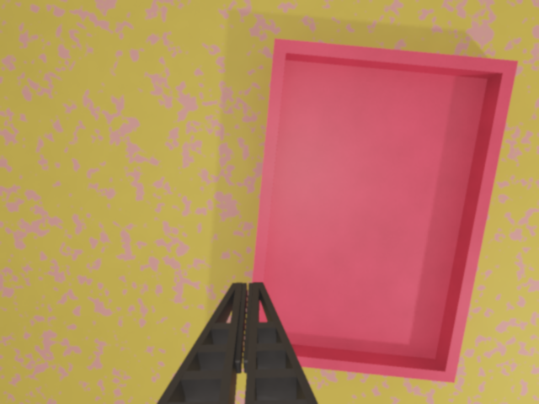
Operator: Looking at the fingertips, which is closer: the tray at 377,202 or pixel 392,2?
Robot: tray
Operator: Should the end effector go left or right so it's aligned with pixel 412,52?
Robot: right
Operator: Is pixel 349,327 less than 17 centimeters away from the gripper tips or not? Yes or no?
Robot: yes
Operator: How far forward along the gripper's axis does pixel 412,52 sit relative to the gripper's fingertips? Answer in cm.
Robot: 10.1
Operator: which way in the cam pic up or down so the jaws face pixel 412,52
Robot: up
